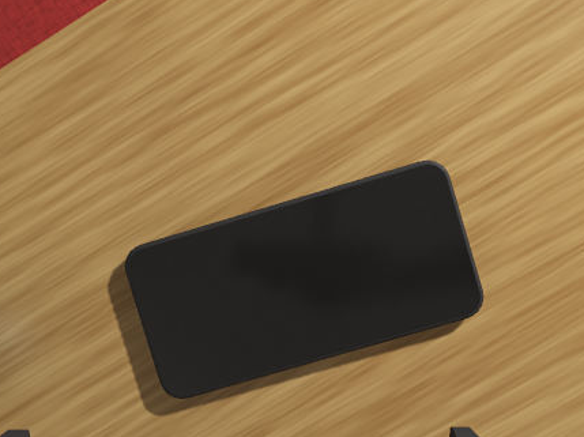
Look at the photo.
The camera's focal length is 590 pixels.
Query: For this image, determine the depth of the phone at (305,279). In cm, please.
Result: 26.2
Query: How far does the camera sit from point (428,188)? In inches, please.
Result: 10.1
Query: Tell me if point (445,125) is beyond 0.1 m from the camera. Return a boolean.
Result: True
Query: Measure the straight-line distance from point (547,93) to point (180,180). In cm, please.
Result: 17.0
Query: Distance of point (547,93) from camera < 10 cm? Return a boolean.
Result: False
